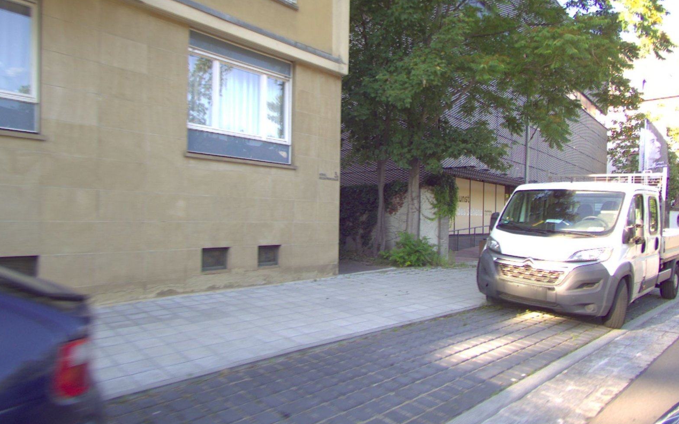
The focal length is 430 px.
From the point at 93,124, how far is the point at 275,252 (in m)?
4.03

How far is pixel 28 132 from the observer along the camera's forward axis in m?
5.47

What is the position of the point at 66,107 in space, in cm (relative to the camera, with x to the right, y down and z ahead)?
(-384, -142, 585)

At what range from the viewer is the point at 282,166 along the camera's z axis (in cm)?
866

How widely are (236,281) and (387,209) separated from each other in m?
6.57

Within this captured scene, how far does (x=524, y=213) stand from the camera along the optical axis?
334 inches

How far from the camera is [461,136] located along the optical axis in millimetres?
11016

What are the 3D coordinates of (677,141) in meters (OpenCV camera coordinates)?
(30.07, -6.01, 40.04)

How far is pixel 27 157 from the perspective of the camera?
5.51 m

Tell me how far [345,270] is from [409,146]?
3664mm

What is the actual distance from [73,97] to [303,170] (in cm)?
442

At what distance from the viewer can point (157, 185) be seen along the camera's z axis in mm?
6799

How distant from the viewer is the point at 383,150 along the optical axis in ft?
39.8

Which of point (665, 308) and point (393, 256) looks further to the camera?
point (393, 256)

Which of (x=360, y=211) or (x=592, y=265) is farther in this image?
(x=360, y=211)

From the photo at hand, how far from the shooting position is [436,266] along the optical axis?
39.3 ft

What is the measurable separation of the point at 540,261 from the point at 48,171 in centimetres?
705

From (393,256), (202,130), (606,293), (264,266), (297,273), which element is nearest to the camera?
(606,293)

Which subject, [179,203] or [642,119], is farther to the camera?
[642,119]

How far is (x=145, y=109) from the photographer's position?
664 centimetres

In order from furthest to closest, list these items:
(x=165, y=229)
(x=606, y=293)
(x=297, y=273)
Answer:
1. (x=297, y=273)
2. (x=165, y=229)
3. (x=606, y=293)

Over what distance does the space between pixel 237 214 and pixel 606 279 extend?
233 inches

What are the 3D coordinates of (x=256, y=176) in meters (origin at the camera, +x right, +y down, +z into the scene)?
(-1.61, -0.65, 8.22)
